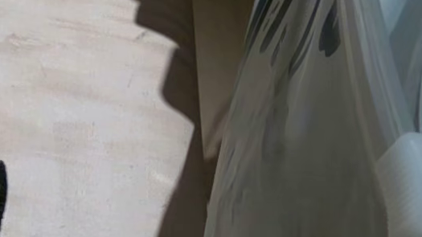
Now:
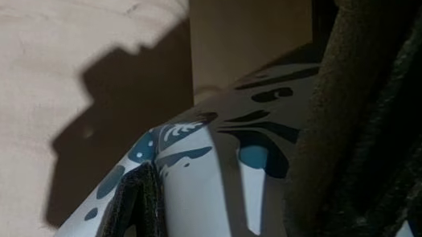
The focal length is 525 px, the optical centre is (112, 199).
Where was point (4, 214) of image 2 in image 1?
[29, 216]
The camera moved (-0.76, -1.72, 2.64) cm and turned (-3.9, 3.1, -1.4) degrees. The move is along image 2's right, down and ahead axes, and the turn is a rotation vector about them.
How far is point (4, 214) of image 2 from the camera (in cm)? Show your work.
Match in image 1: (29, 216)
Lens distortion: small
Corrected for the turn = (29, 216) rotated by (3.9, -3.1, 1.4) degrees = (0, 178)
Parallax in y = 178 - 214 = -36 px
Pixels from centre = 178 - 199 = -21 px
Depth = (focal length * move down - pixels from centre * move ahead) / parallax = (525 * (-1.72) - (-21) * 2.64) / (-36) = (-903 - (-55.44)) / (-36) = -847.56 / (-36) = 23.5 cm
